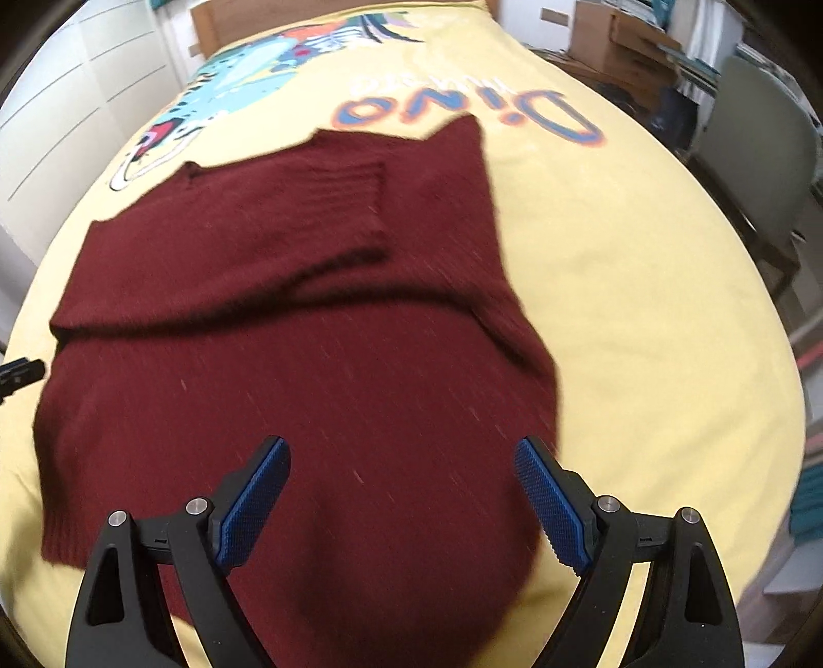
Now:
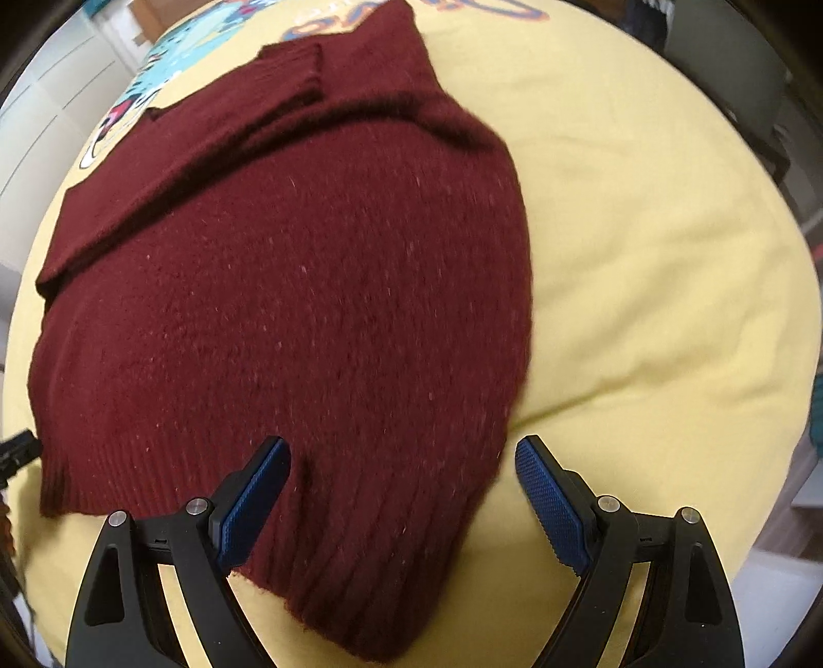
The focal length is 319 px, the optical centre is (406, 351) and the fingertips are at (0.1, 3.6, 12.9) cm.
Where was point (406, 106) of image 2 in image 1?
[471, 300]
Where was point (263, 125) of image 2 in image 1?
[318, 276]
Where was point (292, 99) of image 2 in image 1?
[352, 254]
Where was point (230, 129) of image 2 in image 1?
[280, 270]
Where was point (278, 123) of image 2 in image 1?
[334, 279]
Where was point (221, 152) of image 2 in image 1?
[269, 296]
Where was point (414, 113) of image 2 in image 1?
[477, 309]
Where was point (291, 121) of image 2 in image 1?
[349, 283]
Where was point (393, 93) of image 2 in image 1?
[460, 283]
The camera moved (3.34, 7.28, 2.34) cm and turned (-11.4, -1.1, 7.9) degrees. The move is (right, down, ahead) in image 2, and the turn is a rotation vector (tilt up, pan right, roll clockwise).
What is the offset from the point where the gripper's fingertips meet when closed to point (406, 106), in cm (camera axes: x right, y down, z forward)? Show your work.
Match in image 1: (471, 300)
Lens distortion: too large to triangulate
Depth by eye: about 14.2 cm
Right of the camera: about 0.0 cm
Down from the camera: about -14.0 cm
From the fingertips = (right, down, depth) - fingertips = (0.0, -14.0, 14.2) - (0.1, 3.6, 12.9) = (-0.1, -17.6, 1.3) cm
Between the fingers? no
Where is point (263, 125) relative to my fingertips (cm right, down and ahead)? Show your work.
Match in image 1: (318, 276)
Lens distortion: too large to triangulate
Depth by eye: about 15.4 cm
Right of the camera: about -9.4 cm
Down from the camera: about -14.8 cm
From the fingertips = (right, down, depth) - fingertips = (-9.4, -14.8, 15.4) - (0.1, 3.6, 12.9) = (-9.5, -18.4, 2.5) cm
Between the fingers? no
